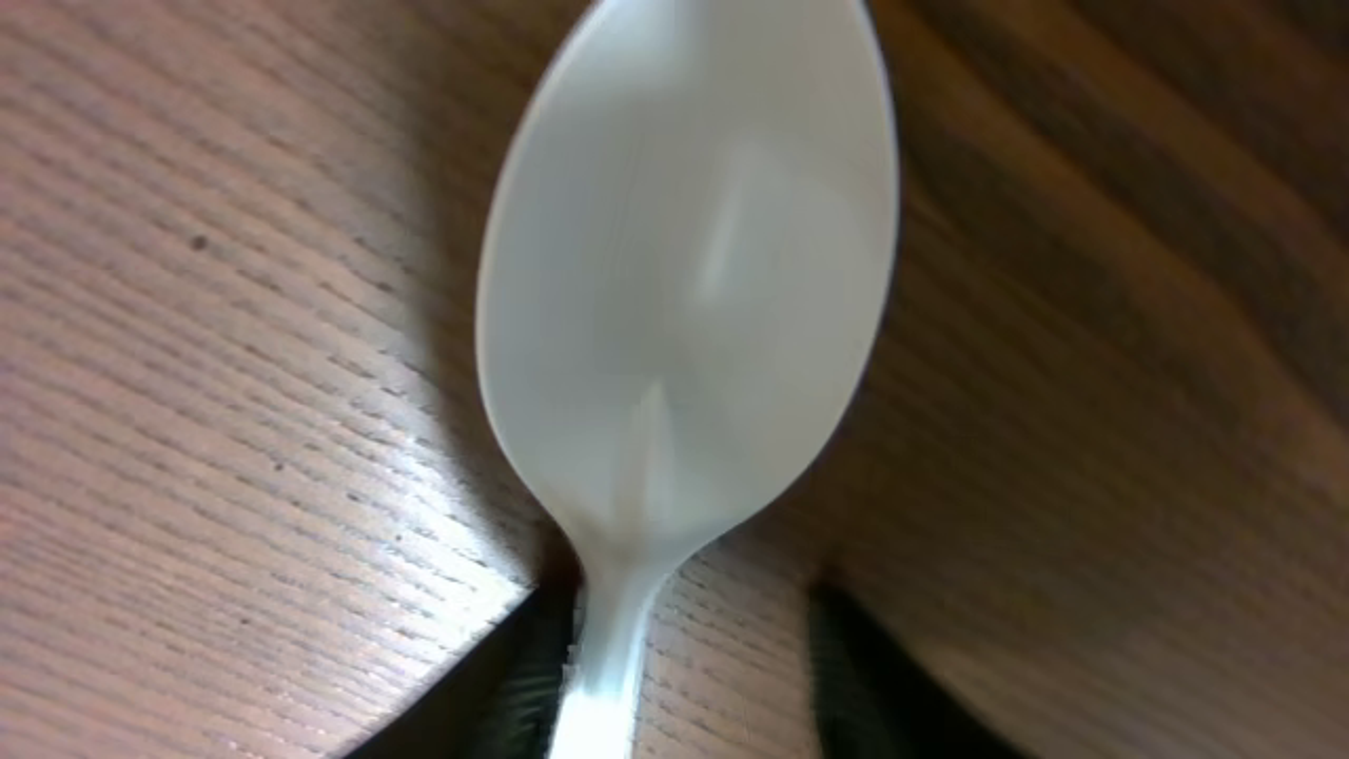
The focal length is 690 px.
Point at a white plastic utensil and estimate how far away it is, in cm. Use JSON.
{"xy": [696, 222], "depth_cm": 6.4}
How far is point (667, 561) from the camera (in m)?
0.08
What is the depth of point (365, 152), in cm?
7.0
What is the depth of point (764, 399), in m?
0.07
